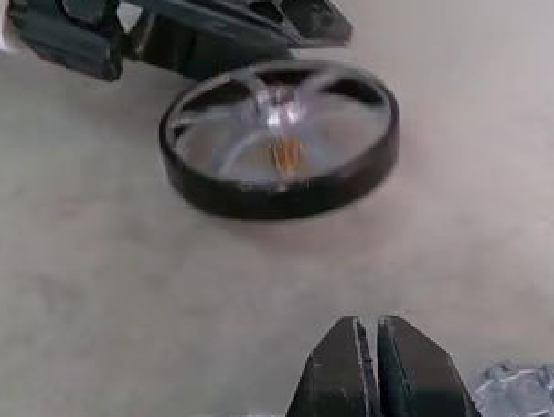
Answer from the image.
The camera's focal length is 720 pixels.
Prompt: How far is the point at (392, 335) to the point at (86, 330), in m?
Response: 0.163 metres

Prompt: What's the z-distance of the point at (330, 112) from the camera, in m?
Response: 0.254 metres

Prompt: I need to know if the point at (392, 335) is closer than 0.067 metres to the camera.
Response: no

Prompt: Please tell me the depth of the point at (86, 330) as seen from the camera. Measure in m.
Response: 0.231 metres

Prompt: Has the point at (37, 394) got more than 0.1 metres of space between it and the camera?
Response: yes

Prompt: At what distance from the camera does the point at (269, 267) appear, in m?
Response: 0.239 metres

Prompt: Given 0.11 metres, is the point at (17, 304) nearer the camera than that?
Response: no

